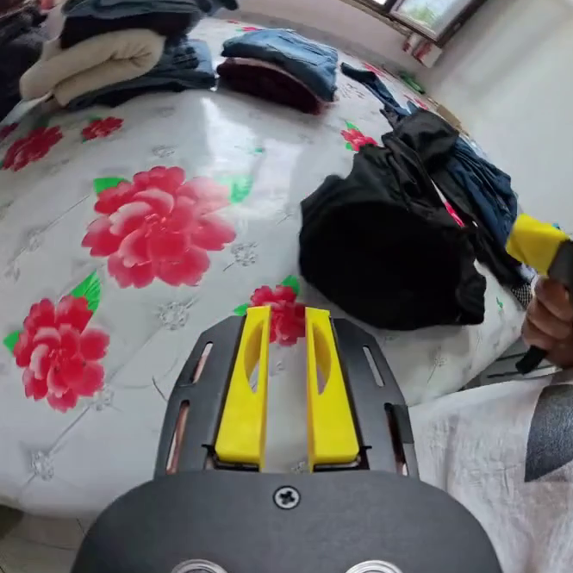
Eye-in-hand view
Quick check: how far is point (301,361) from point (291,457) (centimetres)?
about 10.2 cm
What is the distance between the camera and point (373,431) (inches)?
about 2.5 in
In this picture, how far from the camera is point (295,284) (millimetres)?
about 289 mm
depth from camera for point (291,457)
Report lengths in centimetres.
about 20.7 cm
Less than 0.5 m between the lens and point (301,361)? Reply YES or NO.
YES
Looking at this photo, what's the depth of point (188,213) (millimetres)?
about 276 mm
